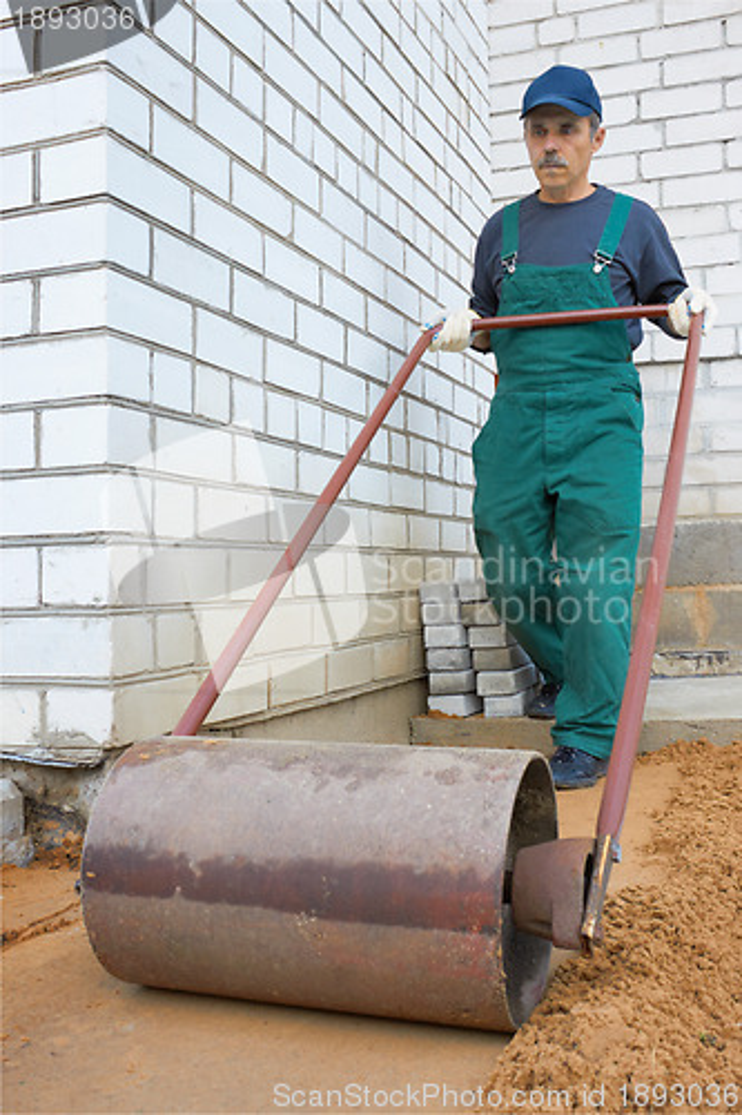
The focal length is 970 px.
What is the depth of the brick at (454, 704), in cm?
388.1
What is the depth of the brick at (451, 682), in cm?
388.3
